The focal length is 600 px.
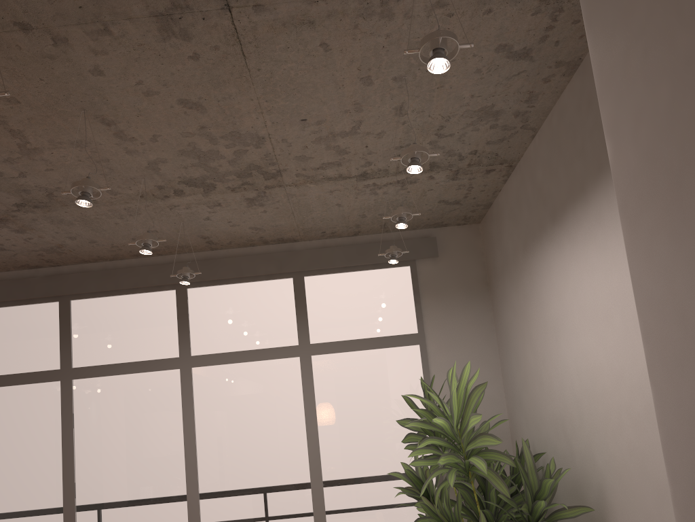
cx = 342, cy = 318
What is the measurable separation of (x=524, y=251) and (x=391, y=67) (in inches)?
70.5

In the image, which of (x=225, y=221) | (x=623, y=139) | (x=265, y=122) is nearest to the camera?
(x=623, y=139)

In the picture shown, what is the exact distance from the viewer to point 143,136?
315cm

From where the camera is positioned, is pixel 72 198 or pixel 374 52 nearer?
pixel 374 52

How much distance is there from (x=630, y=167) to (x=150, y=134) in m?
2.67

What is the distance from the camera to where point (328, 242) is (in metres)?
5.24

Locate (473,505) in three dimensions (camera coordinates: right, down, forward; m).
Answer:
(0.80, 1.15, 3.70)

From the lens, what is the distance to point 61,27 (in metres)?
2.28

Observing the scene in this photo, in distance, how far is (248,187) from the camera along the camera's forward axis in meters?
3.95

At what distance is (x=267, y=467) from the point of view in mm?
4930

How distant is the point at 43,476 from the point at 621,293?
4.59m

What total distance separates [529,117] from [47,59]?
2.44 metres

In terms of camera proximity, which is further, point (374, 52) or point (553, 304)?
point (553, 304)

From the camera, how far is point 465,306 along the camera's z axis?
512 cm

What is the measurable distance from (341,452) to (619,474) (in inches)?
96.8

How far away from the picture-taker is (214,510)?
16.0 feet

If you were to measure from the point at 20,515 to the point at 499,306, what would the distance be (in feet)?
14.0

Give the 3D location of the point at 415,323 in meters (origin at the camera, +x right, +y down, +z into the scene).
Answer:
(0.61, 0.03, 5.10)

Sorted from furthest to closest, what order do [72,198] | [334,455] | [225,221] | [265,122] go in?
[334,455]
[225,221]
[72,198]
[265,122]

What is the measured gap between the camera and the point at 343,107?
307cm

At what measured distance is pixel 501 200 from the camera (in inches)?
177

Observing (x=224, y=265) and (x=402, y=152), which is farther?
(x=224, y=265)

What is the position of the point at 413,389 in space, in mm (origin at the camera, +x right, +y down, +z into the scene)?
(589, 583, 5006)
